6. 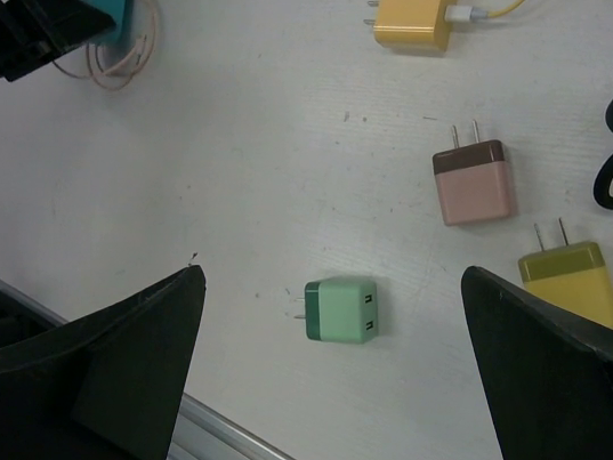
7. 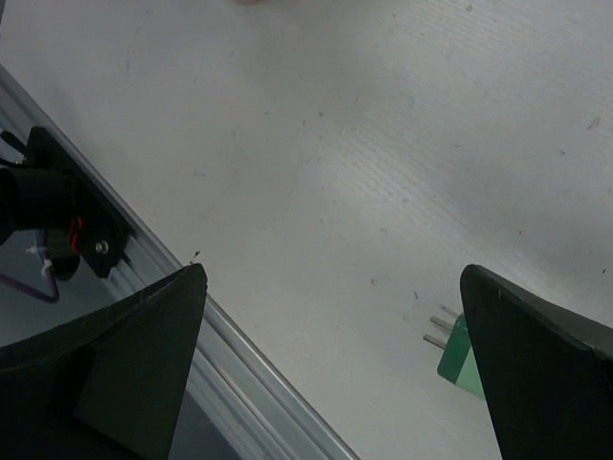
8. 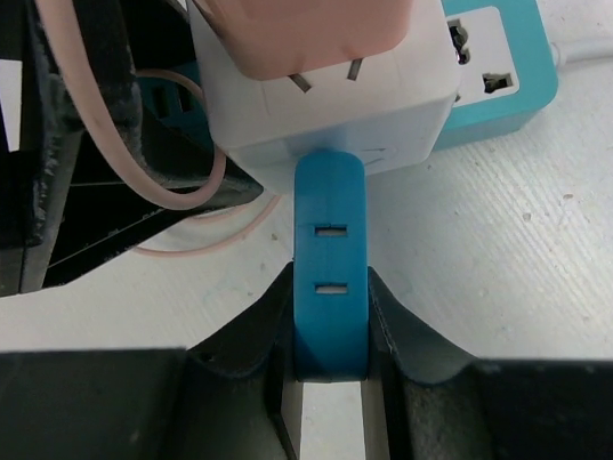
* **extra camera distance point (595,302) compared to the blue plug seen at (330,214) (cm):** 8.3
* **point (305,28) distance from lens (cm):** 8.4
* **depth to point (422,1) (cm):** 9.8
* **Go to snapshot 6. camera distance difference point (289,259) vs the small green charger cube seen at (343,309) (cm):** 5.7
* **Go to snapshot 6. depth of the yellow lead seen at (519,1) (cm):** 24.9
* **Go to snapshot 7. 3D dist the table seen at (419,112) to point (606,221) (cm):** 12.2
